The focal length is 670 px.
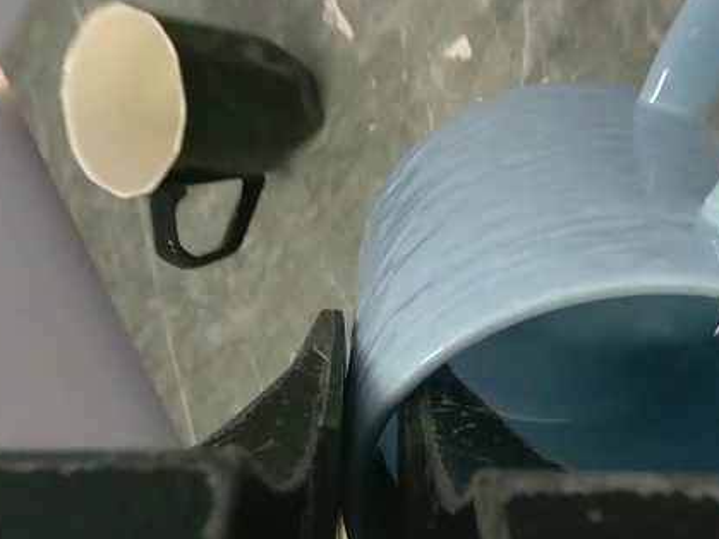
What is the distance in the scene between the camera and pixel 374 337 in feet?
0.361

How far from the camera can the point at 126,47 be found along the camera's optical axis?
30.9cm

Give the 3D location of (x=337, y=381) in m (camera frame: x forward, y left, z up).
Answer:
(0.102, 0.003, -0.017)

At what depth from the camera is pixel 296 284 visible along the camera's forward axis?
404mm

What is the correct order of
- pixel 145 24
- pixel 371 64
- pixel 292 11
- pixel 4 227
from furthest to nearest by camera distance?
pixel 4 227 → pixel 292 11 → pixel 371 64 → pixel 145 24

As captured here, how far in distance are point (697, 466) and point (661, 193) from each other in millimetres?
73

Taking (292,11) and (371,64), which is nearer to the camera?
(371,64)

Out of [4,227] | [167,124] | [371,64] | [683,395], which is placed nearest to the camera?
[683,395]

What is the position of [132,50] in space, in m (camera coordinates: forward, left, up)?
(0.311, 0.105, 0.102)

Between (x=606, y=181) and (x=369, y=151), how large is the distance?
262 mm

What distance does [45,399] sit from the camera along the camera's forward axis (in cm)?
47.5

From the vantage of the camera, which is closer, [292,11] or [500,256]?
[500,256]

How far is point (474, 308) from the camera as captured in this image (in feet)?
0.311

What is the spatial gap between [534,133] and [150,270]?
1.311 feet

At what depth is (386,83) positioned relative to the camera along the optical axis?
0.347m

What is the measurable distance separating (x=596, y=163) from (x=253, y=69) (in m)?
0.239

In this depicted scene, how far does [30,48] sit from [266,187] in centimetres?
26.3

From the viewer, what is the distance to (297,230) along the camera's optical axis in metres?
0.397

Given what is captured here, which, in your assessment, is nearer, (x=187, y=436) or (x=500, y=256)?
(x=500, y=256)

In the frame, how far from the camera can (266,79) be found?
1.059 feet

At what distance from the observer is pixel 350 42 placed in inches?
14.02

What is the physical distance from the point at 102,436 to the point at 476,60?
367mm

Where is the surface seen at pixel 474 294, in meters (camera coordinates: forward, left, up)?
(0.097, -0.017, -0.004)
